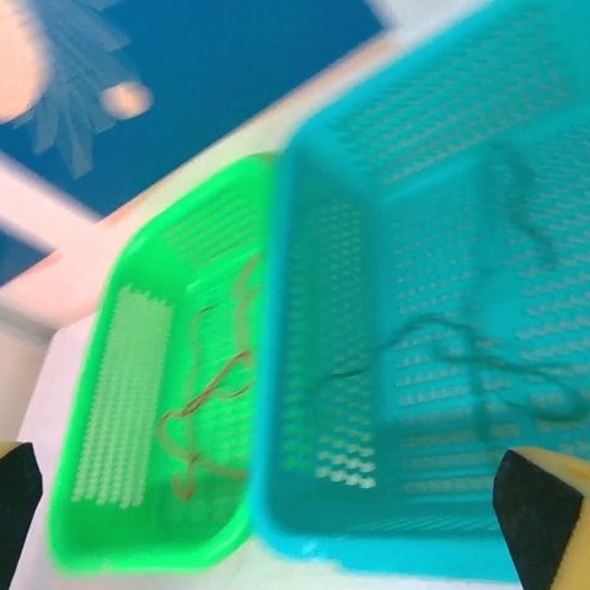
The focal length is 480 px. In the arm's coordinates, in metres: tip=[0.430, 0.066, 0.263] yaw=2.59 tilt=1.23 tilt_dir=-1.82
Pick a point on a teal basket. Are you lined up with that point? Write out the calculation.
Teal basket: at (462, 304)
Spot straight below the gripper: (583, 586)
Gap right in the picture ≈ -0.015 m
Gap up in the picture ≈ 0.182 m
Picture right, in the arm's axes = (cos(yaw), sin(yaw)) = (cos(2.59), sin(2.59)) = (-0.852, 0.524)
Picture up, in the arm's axes = (-sin(yaw), cos(yaw)) = (-0.524, -0.852)
Move = gap right * picture right + gap up * picture up = -0.015 * (-0.852, 0.524) + 0.182 * (-0.524, -0.852) = (-0.083, -0.163) m
Target = tip + move = (0.430, 0.066) + (-0.083, -0.163) = (0.347, -0.097) m
Length of the move = sqrt((-0.083)^2 + (-0.163)^2) = 0.183 m
Lined up (within 0.02 m)? 0.183 >= 0.02, so no
